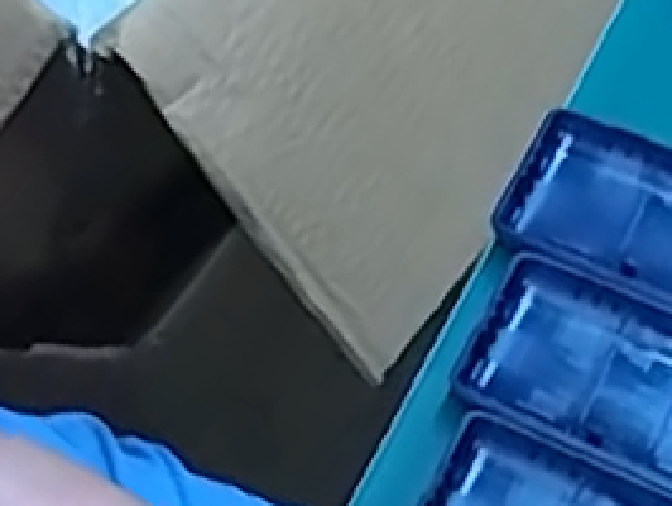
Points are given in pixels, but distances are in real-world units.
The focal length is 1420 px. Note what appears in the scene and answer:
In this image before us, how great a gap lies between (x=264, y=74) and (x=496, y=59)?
12.7cm

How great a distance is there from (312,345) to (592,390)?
0.39 m

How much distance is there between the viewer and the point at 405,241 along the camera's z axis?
0.58m

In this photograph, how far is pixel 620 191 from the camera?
1.273 feet

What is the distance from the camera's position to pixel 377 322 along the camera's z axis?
1.860 ft

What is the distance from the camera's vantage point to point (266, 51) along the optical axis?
1.725ft

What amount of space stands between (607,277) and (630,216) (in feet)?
0.10

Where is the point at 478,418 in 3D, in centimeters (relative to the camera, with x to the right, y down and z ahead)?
(3.5, 4.1, 34.8)

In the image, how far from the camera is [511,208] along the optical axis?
38.7 cm

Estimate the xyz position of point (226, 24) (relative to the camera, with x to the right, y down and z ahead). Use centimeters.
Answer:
(-3.9, -8.1, 51.4)

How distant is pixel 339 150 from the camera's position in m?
0.56

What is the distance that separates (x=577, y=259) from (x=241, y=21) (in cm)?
20.0

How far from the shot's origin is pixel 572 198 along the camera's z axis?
388mm

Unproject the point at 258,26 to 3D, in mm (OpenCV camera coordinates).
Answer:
(-28, -82, 522)

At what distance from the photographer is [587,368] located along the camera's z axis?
0.36m

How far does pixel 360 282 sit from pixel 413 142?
64 mm

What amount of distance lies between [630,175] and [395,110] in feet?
0.65

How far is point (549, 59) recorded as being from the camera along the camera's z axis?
0.62 metres
